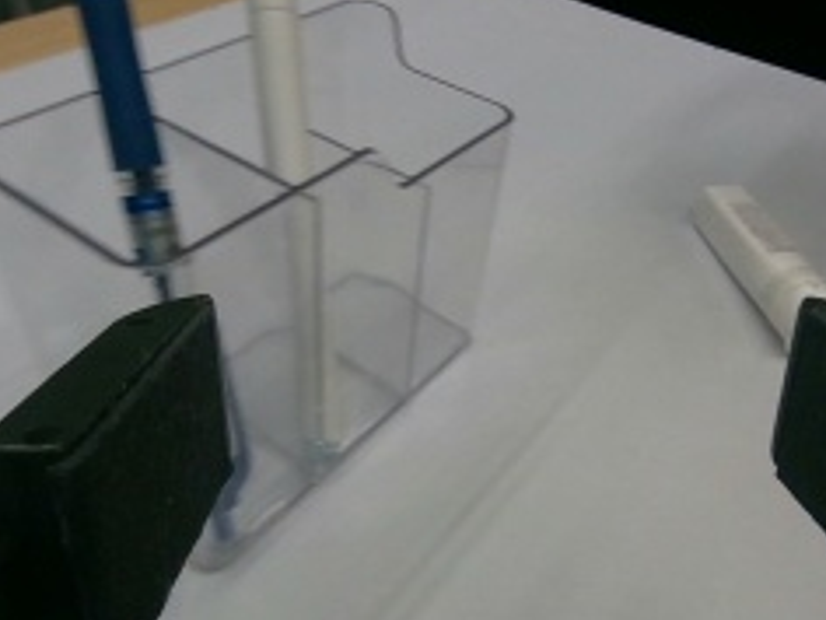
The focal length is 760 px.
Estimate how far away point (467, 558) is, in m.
0.213
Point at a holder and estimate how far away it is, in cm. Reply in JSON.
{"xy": [407, 218], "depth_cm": 19.1}
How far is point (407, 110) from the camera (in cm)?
23.2
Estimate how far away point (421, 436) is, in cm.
24.3
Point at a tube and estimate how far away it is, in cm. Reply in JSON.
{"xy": [757, 253], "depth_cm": 29.6}
